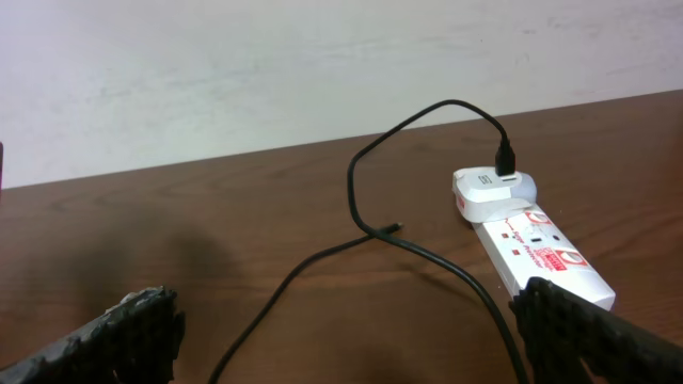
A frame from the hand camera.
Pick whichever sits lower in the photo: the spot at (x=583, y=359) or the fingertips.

the spot at (x=583, y=359)

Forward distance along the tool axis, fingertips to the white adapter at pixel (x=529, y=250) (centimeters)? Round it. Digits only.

17

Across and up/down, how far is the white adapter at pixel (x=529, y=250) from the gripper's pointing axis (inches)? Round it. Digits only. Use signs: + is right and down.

(+6, +4)

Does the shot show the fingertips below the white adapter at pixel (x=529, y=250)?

yes

